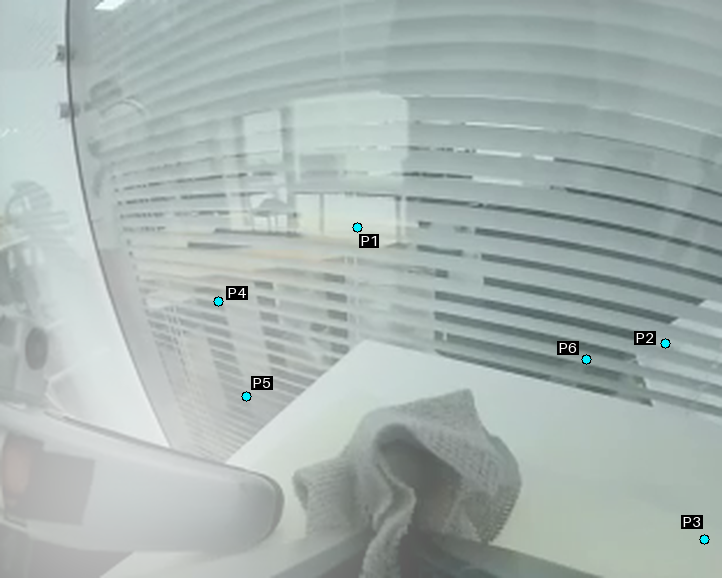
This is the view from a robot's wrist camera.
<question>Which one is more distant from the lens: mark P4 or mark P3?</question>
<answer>mark P4</answer>
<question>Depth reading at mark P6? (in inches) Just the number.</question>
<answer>11.4</answer>
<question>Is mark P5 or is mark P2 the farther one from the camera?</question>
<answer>mark P5</answer>
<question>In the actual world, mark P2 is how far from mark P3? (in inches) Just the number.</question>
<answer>7.2</answer>
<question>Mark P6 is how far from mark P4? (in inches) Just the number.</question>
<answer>19.6</answer>
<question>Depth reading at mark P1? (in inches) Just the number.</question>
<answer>14.5</answer>
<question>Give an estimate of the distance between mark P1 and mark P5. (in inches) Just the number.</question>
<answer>15.5</answer>
